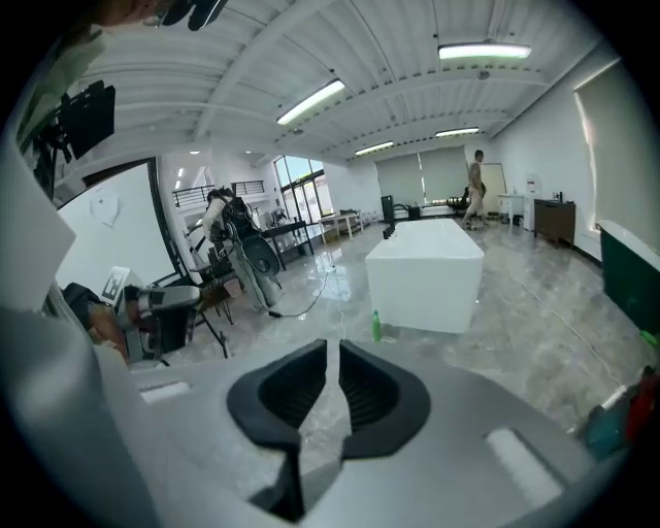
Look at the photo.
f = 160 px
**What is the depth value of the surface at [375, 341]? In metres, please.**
1.01

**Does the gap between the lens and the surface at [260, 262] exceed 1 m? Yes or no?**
Yes

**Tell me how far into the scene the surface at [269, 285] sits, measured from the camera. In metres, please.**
1.74

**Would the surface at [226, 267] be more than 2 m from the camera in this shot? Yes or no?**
Yes

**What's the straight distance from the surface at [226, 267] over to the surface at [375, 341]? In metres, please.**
2.75

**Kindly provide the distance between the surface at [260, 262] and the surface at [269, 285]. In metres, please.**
0.34

